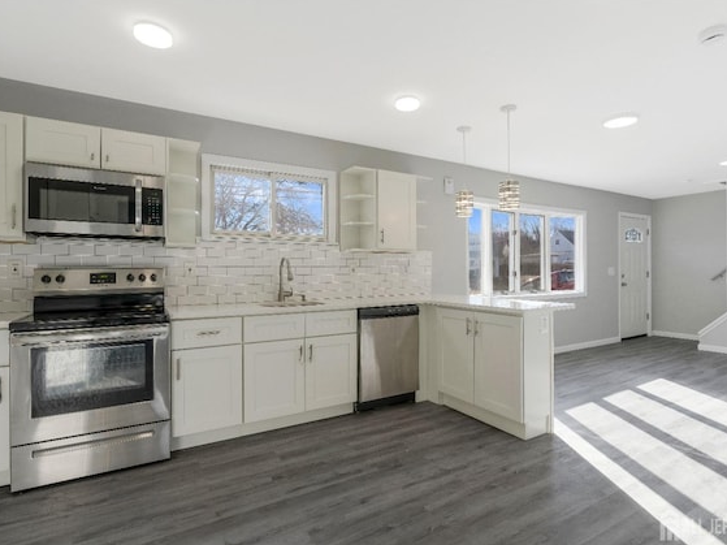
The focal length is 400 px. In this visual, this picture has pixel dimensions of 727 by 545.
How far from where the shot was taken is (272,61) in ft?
8.33

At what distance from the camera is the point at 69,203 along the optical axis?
107 inches

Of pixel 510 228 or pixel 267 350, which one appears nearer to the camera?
pixel 267 350

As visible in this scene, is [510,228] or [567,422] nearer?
[567,422]

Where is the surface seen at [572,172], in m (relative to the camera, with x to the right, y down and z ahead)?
(2.78, -1.33, 5.24)

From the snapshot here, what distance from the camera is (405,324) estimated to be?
3.60 meters

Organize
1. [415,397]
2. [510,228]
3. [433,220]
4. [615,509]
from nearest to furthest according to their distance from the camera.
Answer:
[615,509] → [415,397] → [433,220] → [510,228]

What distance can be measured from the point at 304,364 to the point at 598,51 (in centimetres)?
287

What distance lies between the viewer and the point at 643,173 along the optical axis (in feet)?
17.2

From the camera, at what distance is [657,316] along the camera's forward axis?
7050 millimetres

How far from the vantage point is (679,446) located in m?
2.67

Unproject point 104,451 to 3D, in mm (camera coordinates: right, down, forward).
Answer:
(-1561, 1086, 2516)

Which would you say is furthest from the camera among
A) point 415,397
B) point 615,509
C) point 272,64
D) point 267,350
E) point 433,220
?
point 433,220

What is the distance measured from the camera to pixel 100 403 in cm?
253

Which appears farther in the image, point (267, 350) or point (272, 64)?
point (267, 350)

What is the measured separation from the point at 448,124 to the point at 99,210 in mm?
2774

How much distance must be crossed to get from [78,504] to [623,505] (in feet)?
9.38

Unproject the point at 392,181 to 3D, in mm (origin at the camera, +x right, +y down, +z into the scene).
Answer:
(285, -889, 3935)

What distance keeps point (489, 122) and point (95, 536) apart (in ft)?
12.4

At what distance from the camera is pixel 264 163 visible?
368 centimetres

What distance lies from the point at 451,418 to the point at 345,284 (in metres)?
1.61

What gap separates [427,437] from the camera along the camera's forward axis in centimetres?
292

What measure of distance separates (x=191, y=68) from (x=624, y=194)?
6.84 meters
